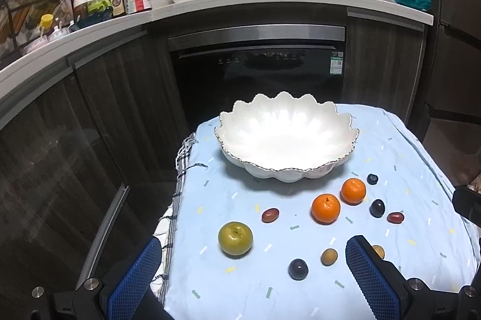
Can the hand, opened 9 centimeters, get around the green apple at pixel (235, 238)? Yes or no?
Yes.
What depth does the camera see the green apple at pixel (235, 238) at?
Approx. 28.4 centimeters.
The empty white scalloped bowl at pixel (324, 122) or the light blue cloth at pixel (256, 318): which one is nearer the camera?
The light blue cloth.
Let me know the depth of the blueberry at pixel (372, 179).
Approx. 37.5 centimeters.
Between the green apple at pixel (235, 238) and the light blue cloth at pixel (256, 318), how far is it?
Approx. 11.0 centimeters.
